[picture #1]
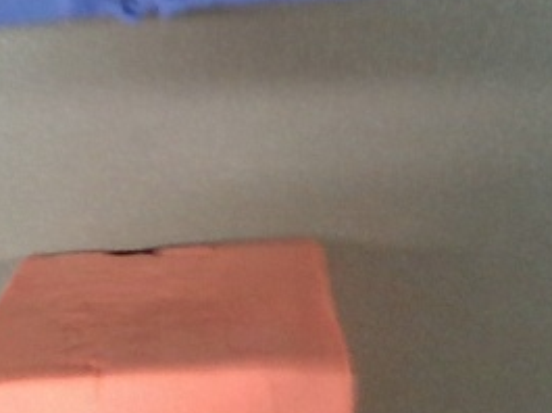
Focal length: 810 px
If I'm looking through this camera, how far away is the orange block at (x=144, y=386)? That's 4.6in.
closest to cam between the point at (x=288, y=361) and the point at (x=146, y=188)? The point at (x=288, y=361), by the look of it.
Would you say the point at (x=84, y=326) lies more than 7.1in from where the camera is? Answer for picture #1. nope
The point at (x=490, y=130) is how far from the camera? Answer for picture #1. That's 6.8in.
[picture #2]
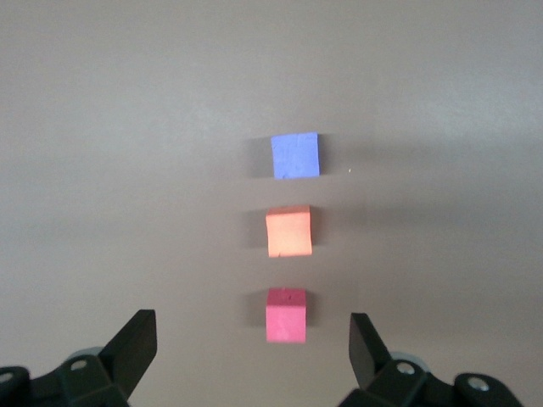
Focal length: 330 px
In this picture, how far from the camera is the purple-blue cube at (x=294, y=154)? About 17.4in.
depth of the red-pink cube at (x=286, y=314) The red-pink cube at (x=286, y=314) sits about 19.4in away.
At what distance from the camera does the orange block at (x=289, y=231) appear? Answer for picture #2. Roughly 18.4in.
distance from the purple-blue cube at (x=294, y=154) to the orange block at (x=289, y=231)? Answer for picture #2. Best guess: 4.2in.
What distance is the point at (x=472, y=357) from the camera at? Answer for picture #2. Its depth is about 21.8in.
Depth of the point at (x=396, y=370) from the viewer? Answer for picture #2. Looks like 4.1in.
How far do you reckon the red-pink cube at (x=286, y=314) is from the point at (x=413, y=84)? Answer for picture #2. Roughly 15.1in in a straight line.
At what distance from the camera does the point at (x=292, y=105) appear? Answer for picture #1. Somewhere near 6.6in.
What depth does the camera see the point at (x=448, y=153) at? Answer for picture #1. The point at (x=448, y=153) sits about 6.8in away.
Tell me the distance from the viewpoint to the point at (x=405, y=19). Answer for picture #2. The depth is 17.8in.
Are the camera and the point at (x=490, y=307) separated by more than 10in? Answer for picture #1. nope
